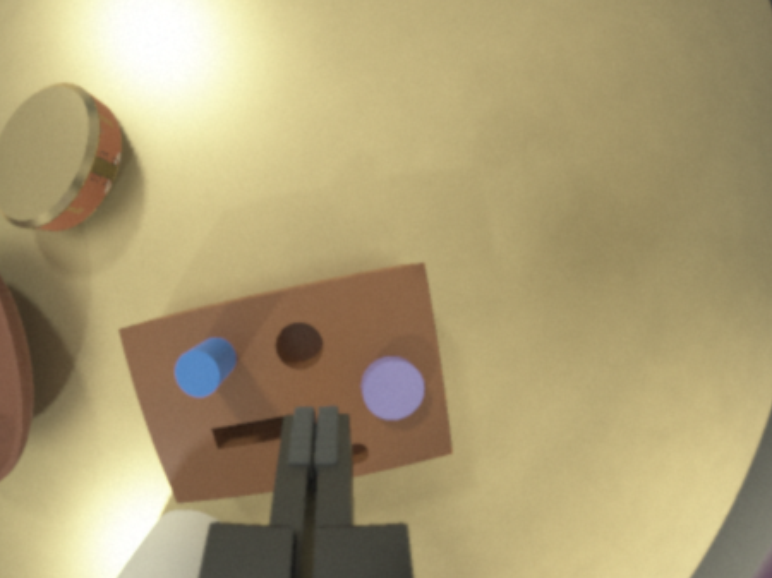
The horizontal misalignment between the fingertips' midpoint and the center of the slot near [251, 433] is 3.8 centimeters.
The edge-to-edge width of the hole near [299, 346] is 1.9 centimeters.
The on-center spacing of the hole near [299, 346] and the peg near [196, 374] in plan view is 3.5 centimeters.
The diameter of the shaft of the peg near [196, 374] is 1.7 centimeters.
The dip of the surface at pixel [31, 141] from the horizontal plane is 0 deg.
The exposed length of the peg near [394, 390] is 0.8 centimeters.
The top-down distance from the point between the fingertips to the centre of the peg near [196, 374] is 4.5 centimeters.
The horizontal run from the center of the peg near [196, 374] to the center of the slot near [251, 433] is 3.6 centimeters.
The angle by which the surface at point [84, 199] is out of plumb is 1 deg.
